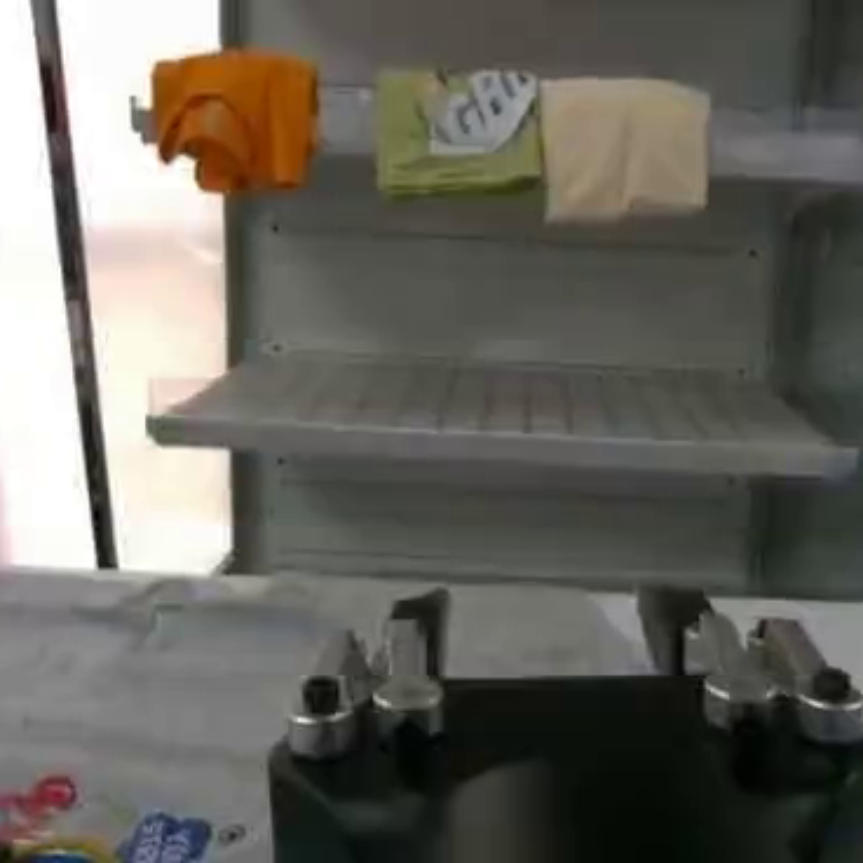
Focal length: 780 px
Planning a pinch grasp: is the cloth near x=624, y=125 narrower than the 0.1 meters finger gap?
nope
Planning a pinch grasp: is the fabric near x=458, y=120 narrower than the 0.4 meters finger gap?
yep
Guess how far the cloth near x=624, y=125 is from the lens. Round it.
0.88 meters
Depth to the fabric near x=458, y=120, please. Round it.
0.88 meters
